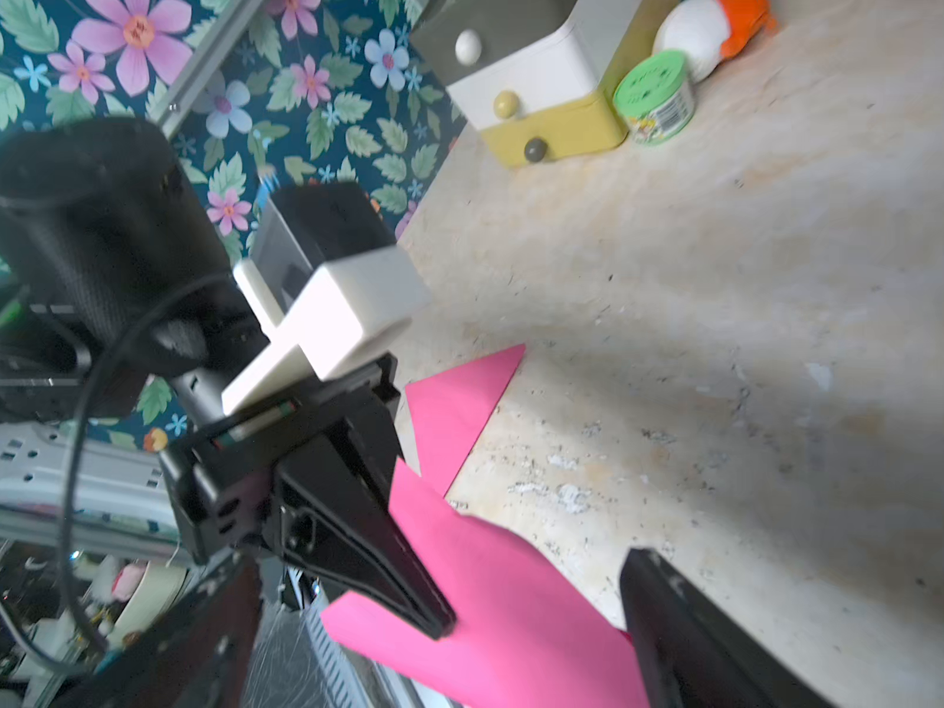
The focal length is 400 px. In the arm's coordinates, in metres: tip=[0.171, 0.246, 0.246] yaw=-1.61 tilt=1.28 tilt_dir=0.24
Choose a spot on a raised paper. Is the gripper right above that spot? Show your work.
Raised paper: pixel (510, 587)
Spot straight below the gripper: (538, 602)
Offset right in the image: about -0.008 m
Offset up in the image: about 0.005 m
Image right, in the arm's axes = (cos(yaw), sin(yaw)) = (cos(-1.61), sin(-1.61)) = (-0.039, -0.999)
Image up, in the arm's axes = (-sin(yaw), cos(yaw)) = (0.999, -0.039)
Move = offset right * image right + offset up * image up = -0.008 * (-0.039, -0.999) + 0.005 * (0.999, -0.039) = (0.005, 0.008) m
New position = tip + move = (0.171, 0.246) + (0.005, 0.008) = (0.176, 0.254) m
Length of the move = sqrt(0.005^2 + 0.008^2) = 0.009 m
Lined up (within 0.02 m)? 0.009 < 0.02, so yes
